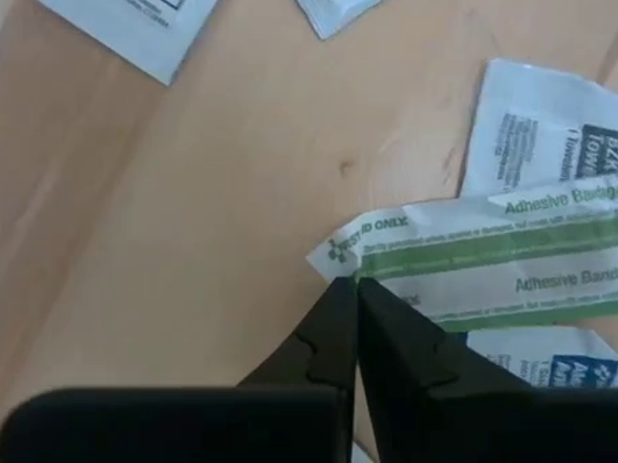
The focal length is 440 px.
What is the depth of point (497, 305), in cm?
10.6
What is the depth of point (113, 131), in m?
0.098
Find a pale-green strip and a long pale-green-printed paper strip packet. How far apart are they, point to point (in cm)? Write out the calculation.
Pale-green strip: pixel (595, 236), depth ≈ 10.5 cm
Long pale-green-printed paper strip packet: pixel (528, 256), depth ≈ 10.5 cm
Offset in the image plane ≈ 1.7 cm
Depth offset = 10.5 − 10.5 = 0.0 cm
Distance = √(offset in the image plane² + depth offset²) = √(1.7² + 0.0²) = 1.7 cm
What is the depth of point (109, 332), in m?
0.103
